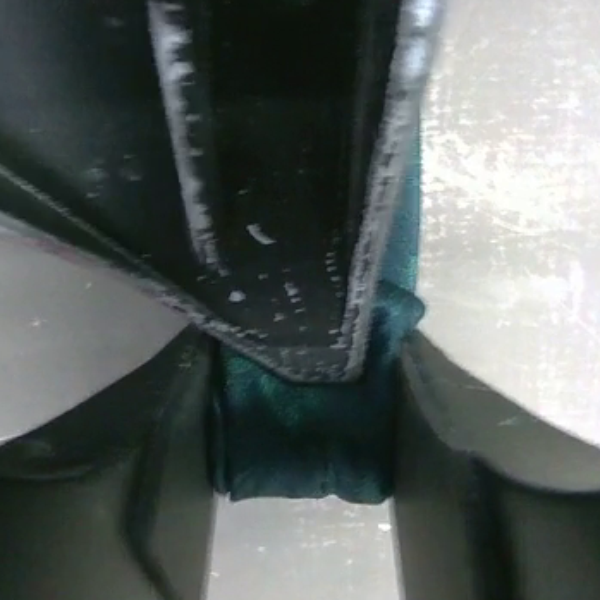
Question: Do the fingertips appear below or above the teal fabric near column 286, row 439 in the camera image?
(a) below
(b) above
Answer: b

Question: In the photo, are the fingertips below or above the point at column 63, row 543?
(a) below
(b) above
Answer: b

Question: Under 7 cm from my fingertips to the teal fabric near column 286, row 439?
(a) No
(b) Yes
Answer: b

